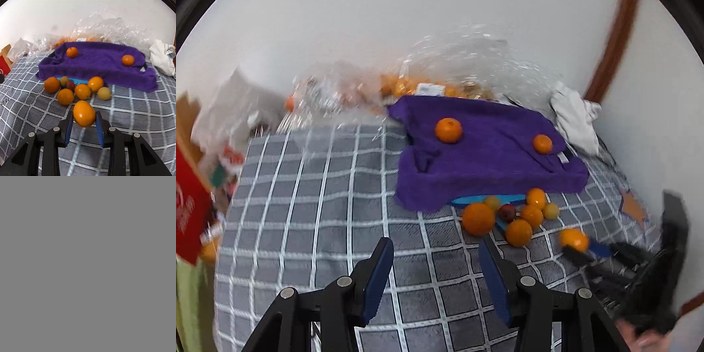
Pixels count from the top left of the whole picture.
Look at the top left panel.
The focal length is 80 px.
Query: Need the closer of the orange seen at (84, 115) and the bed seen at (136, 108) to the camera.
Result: The orange.
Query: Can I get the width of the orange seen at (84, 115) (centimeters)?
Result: Approx. 3.6 centimeters.
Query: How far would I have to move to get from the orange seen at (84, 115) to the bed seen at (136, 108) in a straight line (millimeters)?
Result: Approx. 118 millimeters.
